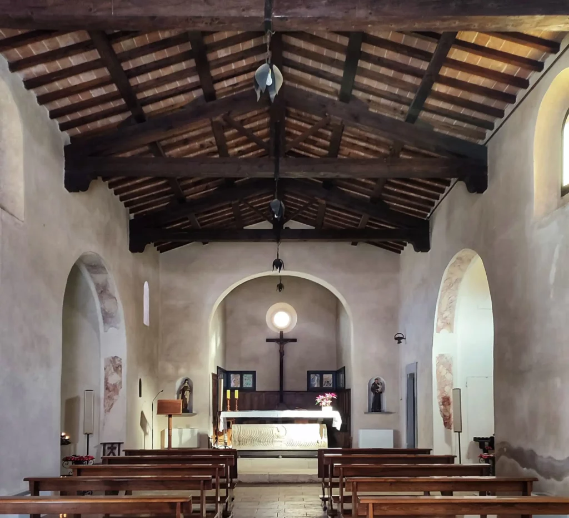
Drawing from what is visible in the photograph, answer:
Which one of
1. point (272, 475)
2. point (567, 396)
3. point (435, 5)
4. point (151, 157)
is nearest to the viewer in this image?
point (435, 5)

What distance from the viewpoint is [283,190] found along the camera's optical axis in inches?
493

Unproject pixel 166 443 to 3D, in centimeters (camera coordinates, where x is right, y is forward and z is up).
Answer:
(-249, 1466, -390)

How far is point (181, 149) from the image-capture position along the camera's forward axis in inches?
405

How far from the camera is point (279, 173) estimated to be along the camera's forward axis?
9055mm

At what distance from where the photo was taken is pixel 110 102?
26.9ft

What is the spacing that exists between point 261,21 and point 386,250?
403 inches

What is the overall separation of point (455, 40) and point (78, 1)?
360 cm

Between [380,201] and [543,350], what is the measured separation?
598 centimetres

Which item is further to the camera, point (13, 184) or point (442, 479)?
point (13, 184)

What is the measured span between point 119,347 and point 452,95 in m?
6.85

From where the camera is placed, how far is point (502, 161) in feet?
26.2

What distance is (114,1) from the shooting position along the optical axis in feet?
16.3

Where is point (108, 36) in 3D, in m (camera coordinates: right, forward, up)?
(-1.75, 6.91, 2.22)

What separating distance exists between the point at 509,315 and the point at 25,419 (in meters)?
5.25

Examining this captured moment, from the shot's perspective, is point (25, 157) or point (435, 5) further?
point (25, 157)

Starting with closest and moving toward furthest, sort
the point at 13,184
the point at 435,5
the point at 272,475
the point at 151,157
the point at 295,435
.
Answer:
the point at 435,5 → the point at 13,184 → the point at 151,157 → the point at 272,475 → the point at 295,435

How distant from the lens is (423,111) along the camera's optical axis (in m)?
8.38

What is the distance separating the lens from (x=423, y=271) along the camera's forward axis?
12.5 metres

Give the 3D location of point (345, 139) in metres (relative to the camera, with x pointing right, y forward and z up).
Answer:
(0.91, 10.24, 1.76)

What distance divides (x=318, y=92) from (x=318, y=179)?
3.36 metres

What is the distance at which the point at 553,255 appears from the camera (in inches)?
253

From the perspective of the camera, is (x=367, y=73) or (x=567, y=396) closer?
(x=567, y=396)
